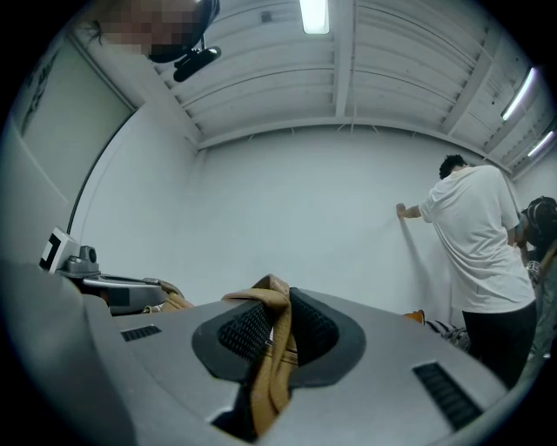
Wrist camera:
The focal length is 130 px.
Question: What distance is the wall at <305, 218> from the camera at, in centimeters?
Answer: 117.7 centimeters.

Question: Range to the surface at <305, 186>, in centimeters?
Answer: 127.5 centimeters.

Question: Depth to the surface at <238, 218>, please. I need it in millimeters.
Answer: 1292 millimeters.

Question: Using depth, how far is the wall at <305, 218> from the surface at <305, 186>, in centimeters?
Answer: 33.6 centimeters.

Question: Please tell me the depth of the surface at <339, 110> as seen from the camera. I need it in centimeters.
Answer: 116.9 centimeters.

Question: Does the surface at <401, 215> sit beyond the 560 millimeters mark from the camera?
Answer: Yes.

